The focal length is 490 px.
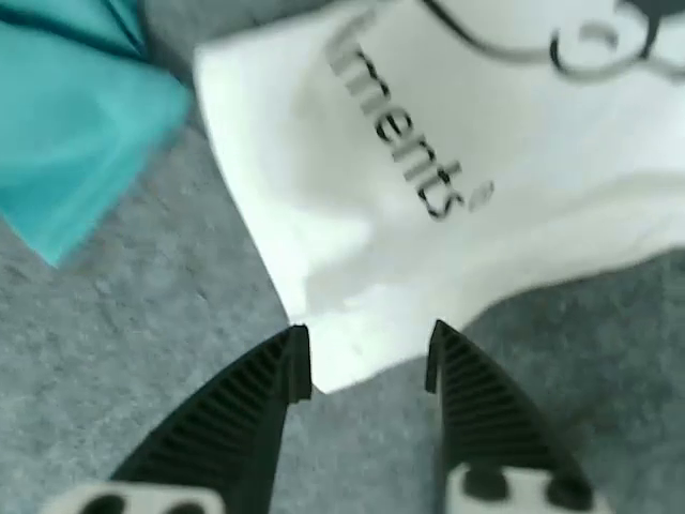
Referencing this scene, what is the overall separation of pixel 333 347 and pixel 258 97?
9.7 cm

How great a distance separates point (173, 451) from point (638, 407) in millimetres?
192

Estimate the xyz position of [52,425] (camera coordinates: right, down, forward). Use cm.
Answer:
(-12.4, 7.6, 21.7)

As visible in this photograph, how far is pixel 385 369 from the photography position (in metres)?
0.20

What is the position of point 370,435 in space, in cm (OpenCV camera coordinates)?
(1.7, 7.9, 21.2)

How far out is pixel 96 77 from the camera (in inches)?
6.20

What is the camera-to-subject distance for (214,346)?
0.656ft

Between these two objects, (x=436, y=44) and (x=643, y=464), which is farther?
(x=643, y=464)

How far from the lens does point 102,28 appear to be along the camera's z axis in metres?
0.15

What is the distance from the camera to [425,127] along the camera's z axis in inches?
6.44

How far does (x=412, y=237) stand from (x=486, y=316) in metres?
0.04

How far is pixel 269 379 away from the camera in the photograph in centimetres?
11.2

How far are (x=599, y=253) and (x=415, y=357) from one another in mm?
77

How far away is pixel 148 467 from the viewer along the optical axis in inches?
3.28

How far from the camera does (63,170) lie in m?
0.17

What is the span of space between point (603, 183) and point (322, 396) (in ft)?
0.43

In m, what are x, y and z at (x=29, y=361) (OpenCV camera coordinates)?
(-0.127, 0.045, 0.205)

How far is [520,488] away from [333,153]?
0.12 meters

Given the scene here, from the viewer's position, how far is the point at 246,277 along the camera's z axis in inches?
7.42

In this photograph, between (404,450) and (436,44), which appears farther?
(404,450)
